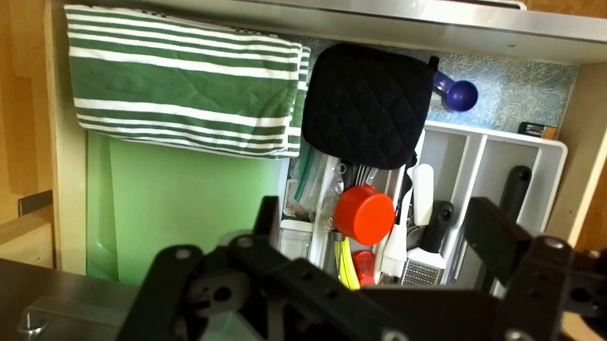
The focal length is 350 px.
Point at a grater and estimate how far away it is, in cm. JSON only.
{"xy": [423, 271], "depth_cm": 59.2}
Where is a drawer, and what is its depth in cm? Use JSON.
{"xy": [585, 147], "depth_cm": 44.4}
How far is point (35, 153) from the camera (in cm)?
123.4
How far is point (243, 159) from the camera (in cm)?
57.6
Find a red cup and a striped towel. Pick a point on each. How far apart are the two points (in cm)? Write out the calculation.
Red cup: at (363, 215), depth ≈ 51.8 cm
Striped towel: at (184, 90), depth ≈ 48.0 cm
Gap in the image plane ≈ 31.0 cm
Depth gap = 51.8 − 48.0 = 3.8 cm
Straight-line distance = √(gap in the image plane² + depth gap²) = √(31.0² + 3.8²) = 31.2 cm
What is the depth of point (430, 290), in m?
0.096
